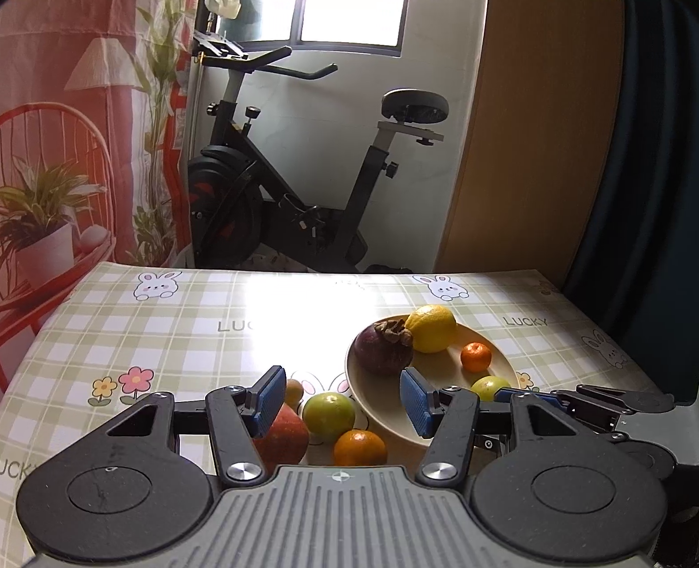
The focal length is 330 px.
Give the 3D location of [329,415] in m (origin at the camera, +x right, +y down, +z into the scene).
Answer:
(-0.016, 0.106, 0.255)

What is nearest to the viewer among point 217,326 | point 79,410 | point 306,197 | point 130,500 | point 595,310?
point 130,500

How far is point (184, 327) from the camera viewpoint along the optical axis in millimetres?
374

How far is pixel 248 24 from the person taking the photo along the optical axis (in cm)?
117.8

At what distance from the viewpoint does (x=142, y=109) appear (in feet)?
2.101

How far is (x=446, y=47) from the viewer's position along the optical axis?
100.2cm

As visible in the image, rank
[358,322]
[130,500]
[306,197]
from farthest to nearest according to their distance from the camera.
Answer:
[306,197] → [358,322] → [130,500]

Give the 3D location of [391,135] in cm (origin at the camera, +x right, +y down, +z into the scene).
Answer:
(13.0, -45.2, 93.9)

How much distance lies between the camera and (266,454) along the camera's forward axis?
0.209m

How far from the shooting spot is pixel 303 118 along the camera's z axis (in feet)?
4.102

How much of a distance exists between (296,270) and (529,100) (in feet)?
3.410

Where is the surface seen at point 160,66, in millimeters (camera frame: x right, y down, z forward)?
(-512, -606, 659)

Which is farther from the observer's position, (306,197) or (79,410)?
(306,197)

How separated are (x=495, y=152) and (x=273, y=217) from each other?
82.1 centimetres

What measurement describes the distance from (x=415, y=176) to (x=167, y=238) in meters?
0.978

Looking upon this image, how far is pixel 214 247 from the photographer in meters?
1.265

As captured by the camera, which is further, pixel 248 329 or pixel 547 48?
pixel 547 48

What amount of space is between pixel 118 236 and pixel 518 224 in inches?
35.85

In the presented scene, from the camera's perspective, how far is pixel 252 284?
48.2 cm

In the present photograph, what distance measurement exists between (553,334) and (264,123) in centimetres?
132.3

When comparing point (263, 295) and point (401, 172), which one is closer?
point (263, 295)

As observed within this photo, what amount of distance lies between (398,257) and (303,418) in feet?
4.213

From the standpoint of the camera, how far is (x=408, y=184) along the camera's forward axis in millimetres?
1332
